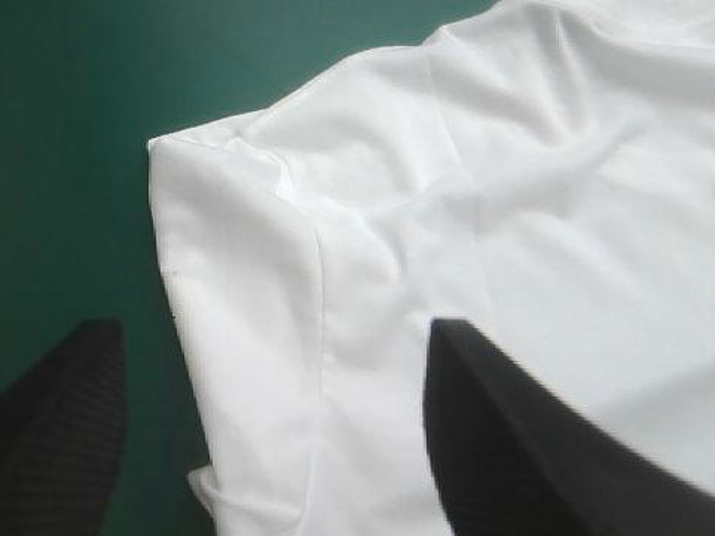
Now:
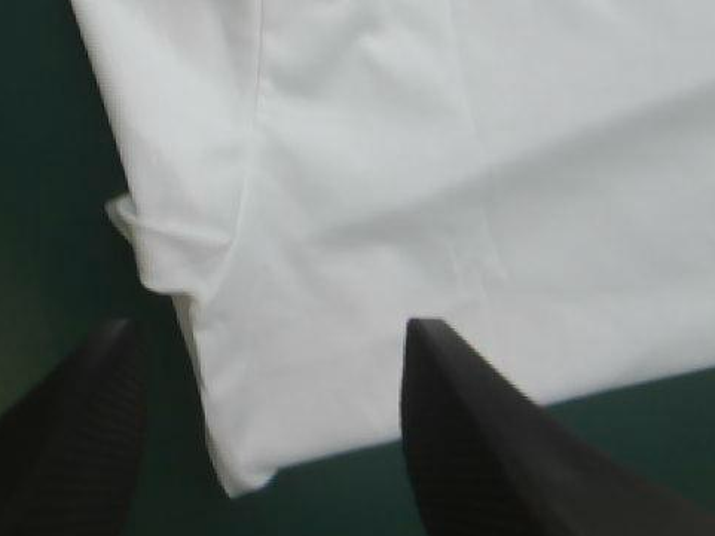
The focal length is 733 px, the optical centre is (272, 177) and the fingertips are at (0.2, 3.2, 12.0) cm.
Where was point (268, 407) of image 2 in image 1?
out of view
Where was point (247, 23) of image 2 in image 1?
[311, 303]
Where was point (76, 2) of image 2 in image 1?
[169, 285]
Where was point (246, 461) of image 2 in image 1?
out of view
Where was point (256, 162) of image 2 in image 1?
[323, 435]
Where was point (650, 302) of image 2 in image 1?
out of view
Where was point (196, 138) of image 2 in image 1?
[269, 412]
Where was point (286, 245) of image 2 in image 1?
[352, 518]
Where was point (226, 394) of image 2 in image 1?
out of view
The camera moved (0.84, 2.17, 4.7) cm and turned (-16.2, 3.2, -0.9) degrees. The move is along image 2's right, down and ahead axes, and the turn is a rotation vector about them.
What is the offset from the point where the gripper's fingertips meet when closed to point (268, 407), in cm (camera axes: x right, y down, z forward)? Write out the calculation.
Same point in image 1: out of view, so can't triangulate
Depth by eye ≈ 28.7 cm
Right of the camera = (x − centre x) × depth ÷ focal length = (268 − 272) × 28.7 ÷ 733 = -0.2 cm
Down from the camera = (y − centre y) × depth ÷ focal length = (407 − 177) × 28.7 ÷ 733 = 9.0 cm
Offset = (right, down, depth) − fingertips = (-0.2, 9.0, 28.7) − (0.2, 3.2, 12.0) = (-0.4, 5.8, 16.7) cm
Would closing now pinch that exact spot? no
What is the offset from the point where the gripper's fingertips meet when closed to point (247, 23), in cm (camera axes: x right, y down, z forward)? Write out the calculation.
Same point in image 1: (311, 303)
Lens distortion: small
Without the rotation = (311, 303) rotated by (16.2, -3.2, 0.9) degrees = (269, 94)
Disparity in y = 94 − 23 = 71 px
Pixels from centre = 94 − 177 = -83 px
Depth = (focal length × move down − pixels from centre × move ahead) ÷ disparity = (733 × 2.17 − (-83) × 4.7) ÷ 71 = (1590.61 − (-390.1)) ÷ 71 = 1980.71 ÷ 71 = 27.9 cm
Right of the camera = (x − centre x) × depth ÷ focal length = (247 − 272) × 27.9 ÷ 733 = -1.0 cm
Down from the camera = (y − centre y) × depth ÷ focal length = (23 − 177) × 27.9 ÷ 733 = -5.9 cm
Offset = (right, down, depth) − fingertips = (-1.0, -5.9, 27.9) − (0.2, 3.2, 12.0) = (-1.2, -9.1, 15.9) cm
Would closing now pinch that exact spot? no
